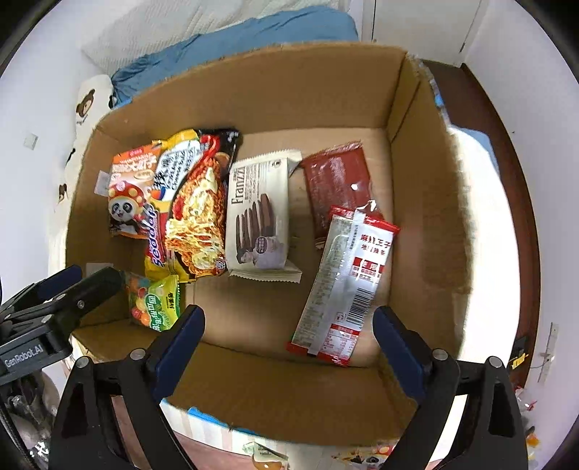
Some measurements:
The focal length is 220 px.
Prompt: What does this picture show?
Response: A top-down view of an open box holding several packaged snacks, with black gripper jaws at the lower part of the frame.

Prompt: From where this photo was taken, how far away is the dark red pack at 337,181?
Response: ~0.188m

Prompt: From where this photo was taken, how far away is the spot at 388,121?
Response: ~0.177m

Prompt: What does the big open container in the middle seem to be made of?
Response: Brown cardboard

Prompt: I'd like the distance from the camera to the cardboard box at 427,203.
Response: ~0.123m

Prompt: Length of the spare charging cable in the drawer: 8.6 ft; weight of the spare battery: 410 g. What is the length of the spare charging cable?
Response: The spare charging cable is 8.6 ft long.

